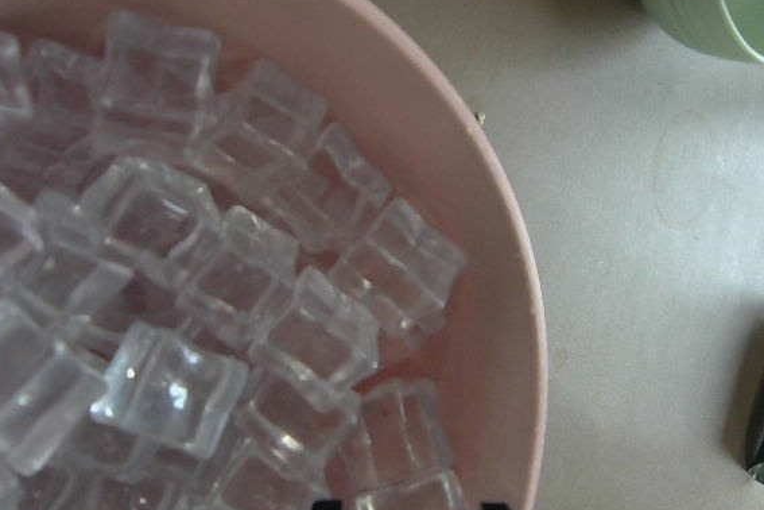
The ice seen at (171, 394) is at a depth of 141 mm.
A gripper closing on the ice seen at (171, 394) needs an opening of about 22 mm.
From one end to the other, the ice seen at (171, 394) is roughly 31 mm.
